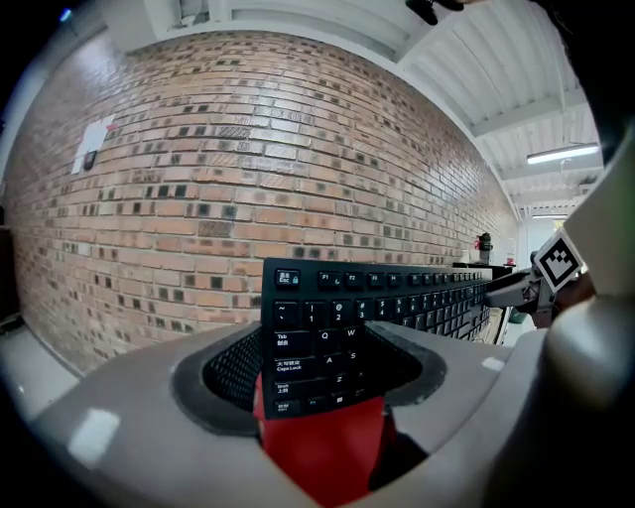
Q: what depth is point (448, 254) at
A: about 32.3 in
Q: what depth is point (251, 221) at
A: about 18.5 in
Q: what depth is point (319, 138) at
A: about 20.5 in
